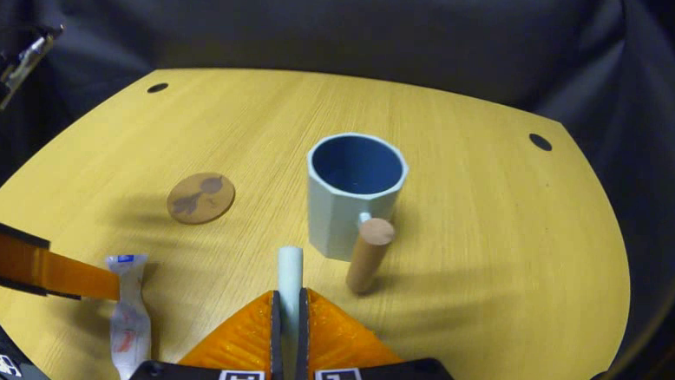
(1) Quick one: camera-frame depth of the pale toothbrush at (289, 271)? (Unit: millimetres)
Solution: Maybe 141 millimetres.
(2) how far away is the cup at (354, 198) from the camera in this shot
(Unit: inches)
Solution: The camera is 7.0 inches from the cup at (354, 198).
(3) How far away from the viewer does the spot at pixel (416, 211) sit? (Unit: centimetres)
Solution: Roughly 29.8 centimetres.
